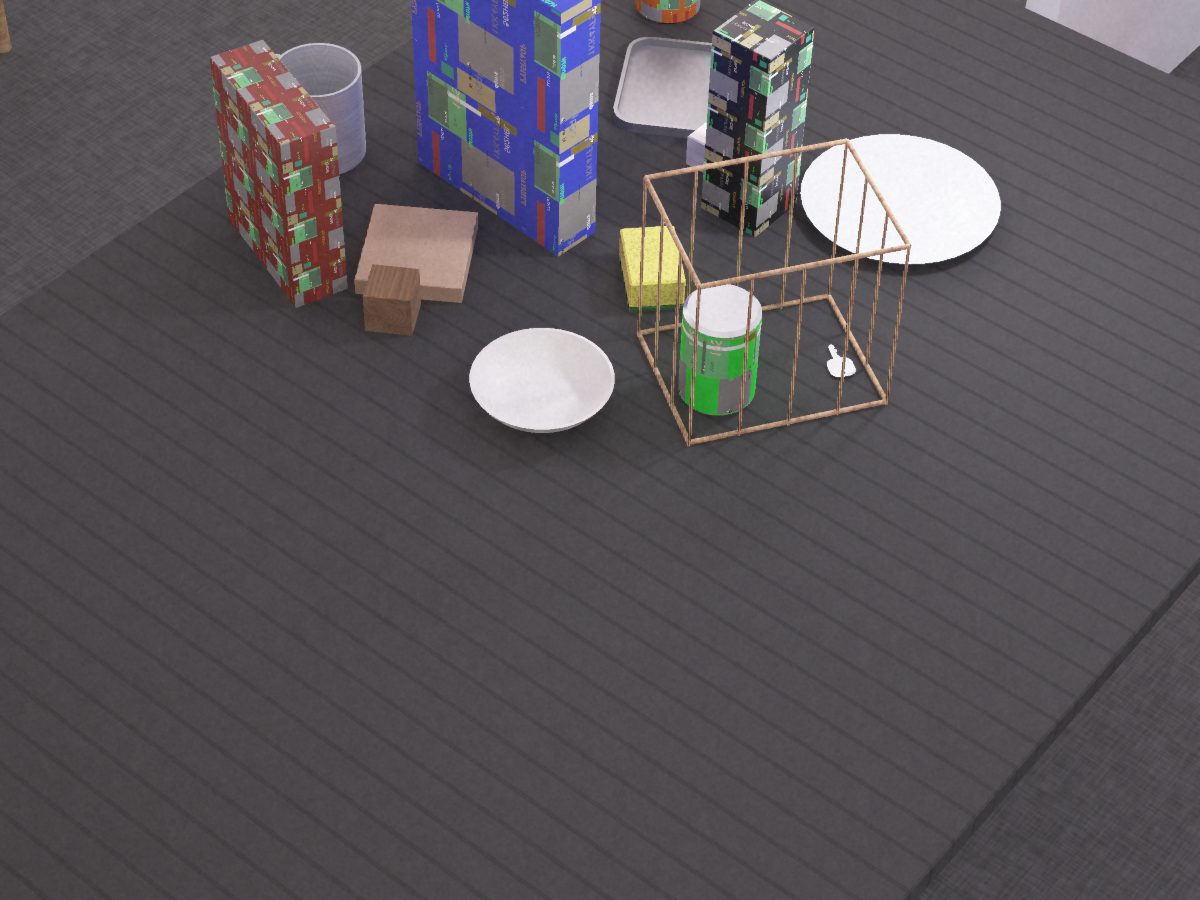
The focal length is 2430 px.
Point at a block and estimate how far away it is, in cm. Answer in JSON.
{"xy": [392, 299], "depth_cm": 235.7}
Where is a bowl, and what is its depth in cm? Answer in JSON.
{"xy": [542, 379], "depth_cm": 234.5}
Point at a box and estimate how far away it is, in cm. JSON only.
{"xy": [756, 113], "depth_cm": 239.3}
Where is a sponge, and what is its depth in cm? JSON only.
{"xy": [650, 269], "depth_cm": 240.6}
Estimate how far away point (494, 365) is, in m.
2.34
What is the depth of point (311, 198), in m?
2.33
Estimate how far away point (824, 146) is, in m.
2.29
